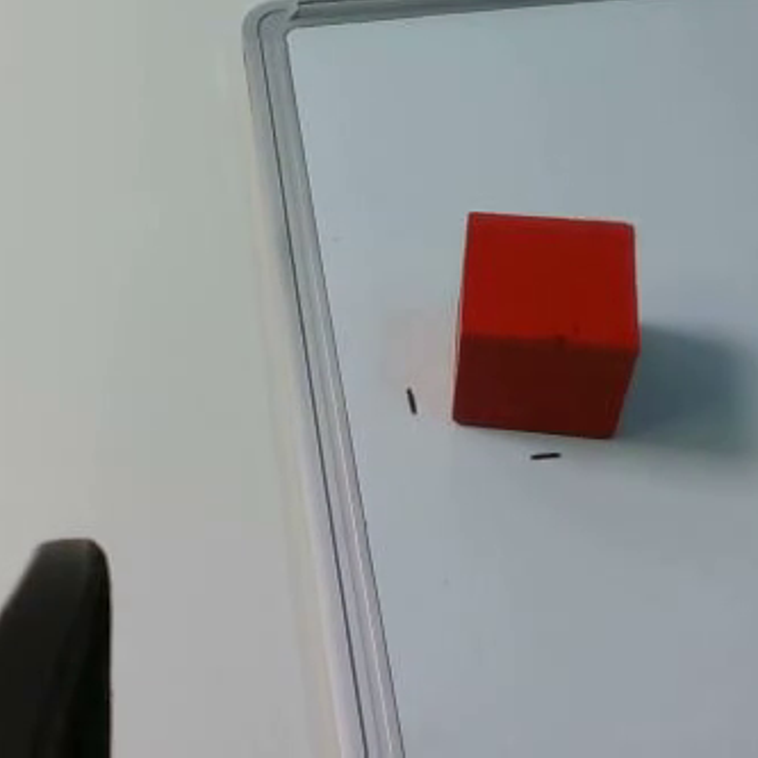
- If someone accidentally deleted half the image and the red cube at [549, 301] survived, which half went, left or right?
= left
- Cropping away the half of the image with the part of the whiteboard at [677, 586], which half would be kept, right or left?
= left
